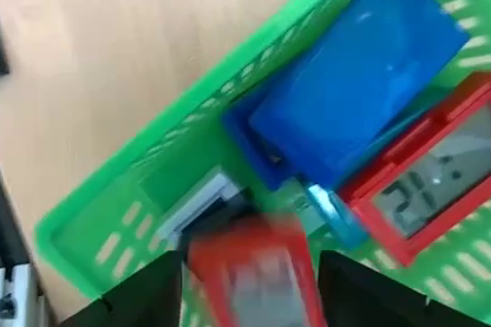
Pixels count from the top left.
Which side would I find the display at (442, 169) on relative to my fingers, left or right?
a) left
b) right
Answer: b)
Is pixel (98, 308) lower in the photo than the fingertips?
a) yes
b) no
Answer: a)
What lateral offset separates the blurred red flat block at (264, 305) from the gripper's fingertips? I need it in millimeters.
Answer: 4 millimetres to the right
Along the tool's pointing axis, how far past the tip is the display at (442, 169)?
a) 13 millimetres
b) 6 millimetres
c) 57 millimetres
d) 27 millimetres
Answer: d)
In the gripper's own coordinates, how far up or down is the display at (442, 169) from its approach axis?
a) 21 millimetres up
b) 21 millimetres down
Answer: a)
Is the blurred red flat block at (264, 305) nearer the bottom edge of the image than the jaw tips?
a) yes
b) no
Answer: a)
